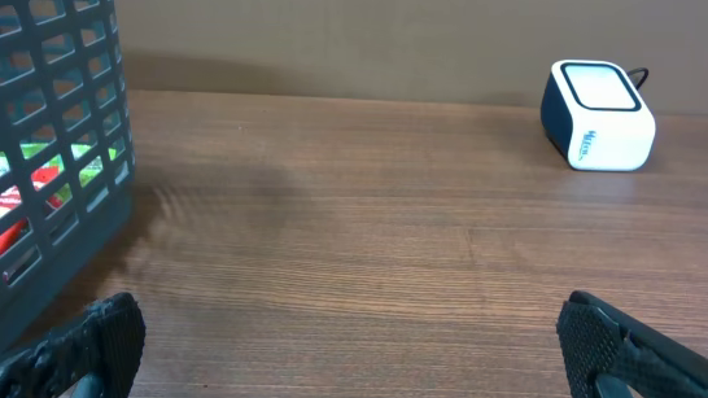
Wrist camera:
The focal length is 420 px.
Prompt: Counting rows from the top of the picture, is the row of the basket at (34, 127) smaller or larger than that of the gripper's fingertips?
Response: smaller

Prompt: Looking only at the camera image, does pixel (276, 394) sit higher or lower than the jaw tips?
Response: lower

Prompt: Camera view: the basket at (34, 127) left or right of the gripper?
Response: left

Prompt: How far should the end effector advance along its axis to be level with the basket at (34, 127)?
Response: around 6.1 inches

